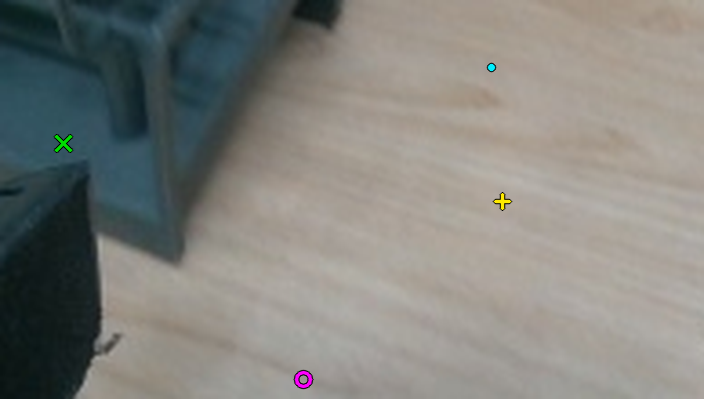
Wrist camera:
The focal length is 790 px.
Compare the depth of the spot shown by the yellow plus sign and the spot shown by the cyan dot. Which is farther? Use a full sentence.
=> Between the spot shown by the cyan dot and the spot shown by the yellow plus sign, the one that lies farther from the camera is the spot shown by the cyan dot.
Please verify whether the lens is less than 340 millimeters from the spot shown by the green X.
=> yes
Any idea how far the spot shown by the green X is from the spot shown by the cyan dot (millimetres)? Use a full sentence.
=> distance from the spot shown by the green X to the spot shown by the cyan dot is roughly 119 millimeters
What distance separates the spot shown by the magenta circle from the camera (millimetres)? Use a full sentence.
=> Along the camera's viewing axis, the spot shown by the magenta circle is 158 millimeters out.
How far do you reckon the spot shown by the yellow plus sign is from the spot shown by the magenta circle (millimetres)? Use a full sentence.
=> The vector from the spot shown by the yellow plus sign to the spot shown by the magenta circle has a length of 67 millimeters.
